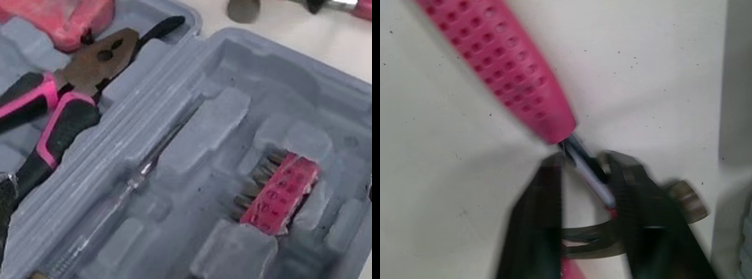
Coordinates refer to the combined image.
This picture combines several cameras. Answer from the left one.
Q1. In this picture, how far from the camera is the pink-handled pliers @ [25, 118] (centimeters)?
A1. Roughly 25.5 centimeters.

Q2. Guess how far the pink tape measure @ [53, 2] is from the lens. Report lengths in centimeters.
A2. Somewhere near 30.0 centimeters.

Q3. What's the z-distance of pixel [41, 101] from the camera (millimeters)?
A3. Its depth is about 258 millimeters.

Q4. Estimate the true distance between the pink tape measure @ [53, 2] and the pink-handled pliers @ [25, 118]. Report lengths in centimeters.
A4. About 8.3 centimeters apart.

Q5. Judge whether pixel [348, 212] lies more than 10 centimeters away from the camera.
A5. yes

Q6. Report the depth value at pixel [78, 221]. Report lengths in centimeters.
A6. Looks like 22.1 centimeters.

